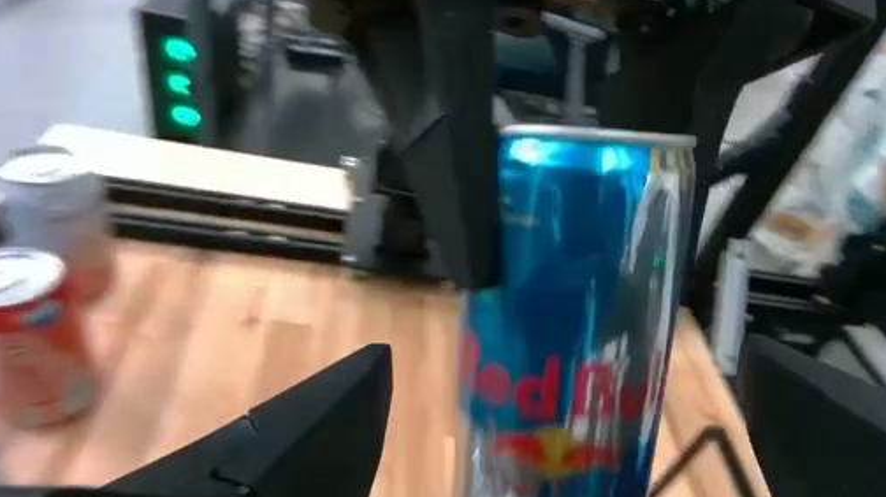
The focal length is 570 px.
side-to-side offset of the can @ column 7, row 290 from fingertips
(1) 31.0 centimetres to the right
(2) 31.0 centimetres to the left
(2)
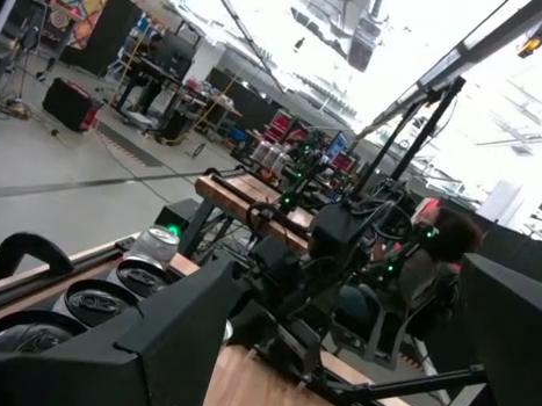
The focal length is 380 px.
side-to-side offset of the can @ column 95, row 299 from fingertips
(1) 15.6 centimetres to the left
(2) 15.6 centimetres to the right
(1)
